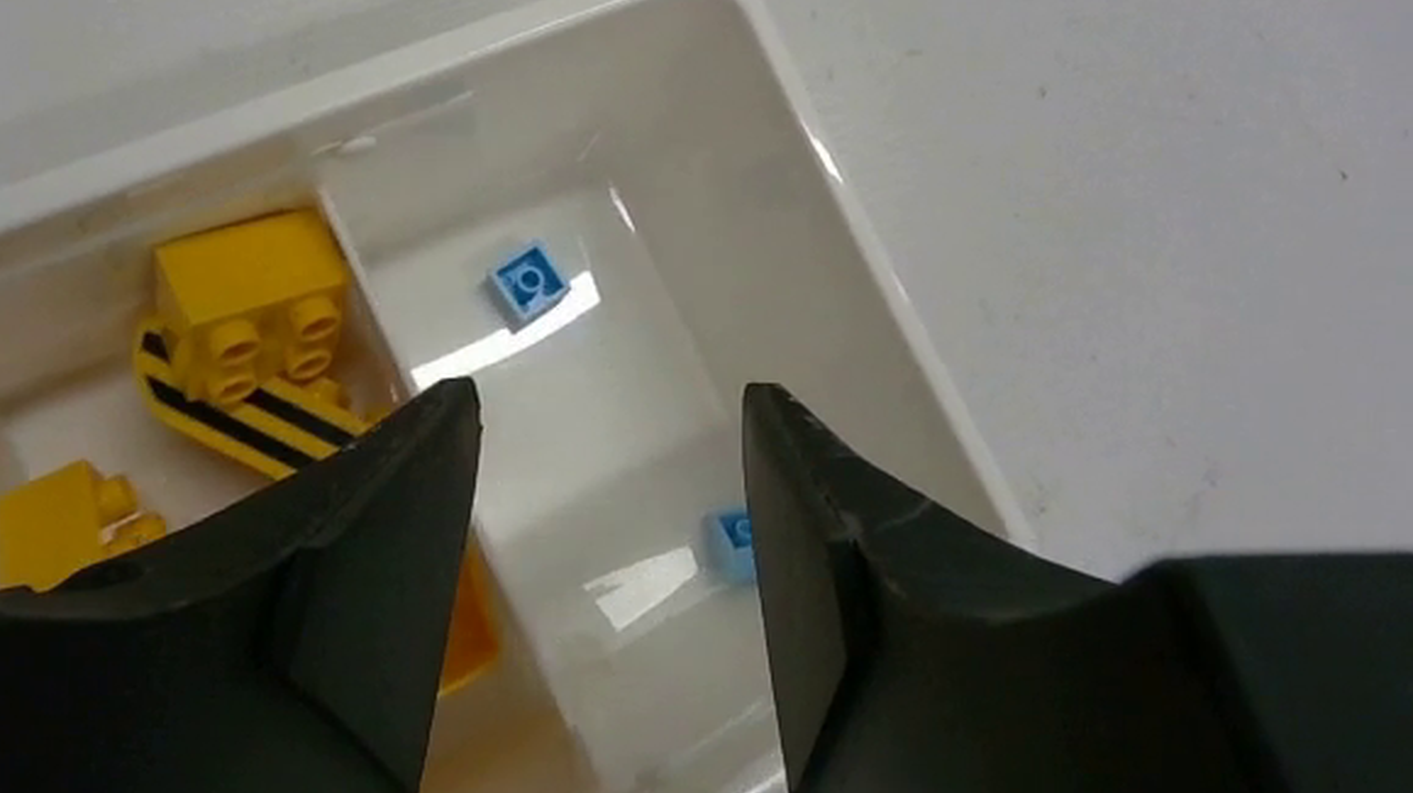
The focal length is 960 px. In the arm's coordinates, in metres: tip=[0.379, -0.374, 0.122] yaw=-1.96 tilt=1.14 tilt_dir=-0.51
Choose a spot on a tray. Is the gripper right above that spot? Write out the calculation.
Tray: at (584, 25)
Going straight down, the gripper lands at: (542, 453)
Gap right in the image ~ -0.005 m (measured in the arm's xy plane; from this camera angle, the point appears right of the landing spot)
Gap up in the image ~ 0.073 m
Image right, in the arm's axes = (cos(yaw), sin(yaw)) = (cos(-1.96), sin(-1.96)) = (-0.379, -0.925)
Image up, in the arm's axes = (-sin(yaw), cos(yaw)) = (0.925, -0.379)
Move = gap right * image right + gap up * image up = -0.005 * (-0.379, -0.925) + 0.073 * (0.925, -0.379) = (0.069, -0.023) m
Target = tip + move = (0.379, -0.374) + (0.069, -0.023) = (0.448, -0.397) m
Distance to move = sqrt(0.069**2 + (-0.023)**2) = 0.073 m
Lined up (within 0.02 m)? 0.073 >= 0.02, so no
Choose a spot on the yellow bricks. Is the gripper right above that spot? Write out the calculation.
Yellow bricks: at (252, 323)
Going straight down, the gripper lands at: (542, 453)
Gap right in the image ~ -0.063 m
Gap up in the image ~ 0.020 m
Image right, in the arm's axes = (cos(yaw), sin(yaw)) = (cos(-1.96), sin(-1.96)) = (-0.379, -0.925)
Image up, in the arm's axes = (-sin(yaw), cos(yaw)) = (0.925, -0.379)
Move = gap right * image right + gap up * image up = -0.063 * (-0.379, -0.925) + 0.020 * (0.925, -0.379) = (0.042, 0.051) m
Target = tip + move = (0.379, -0.374) + (0.042, 0.051) = (0.421, -0.323) m
Distance to move = sqrt(0.042**2 + 0.051**2) = 0.066 m
Lined up (within 0.02 m)? 0.066 >= 0.02, so no
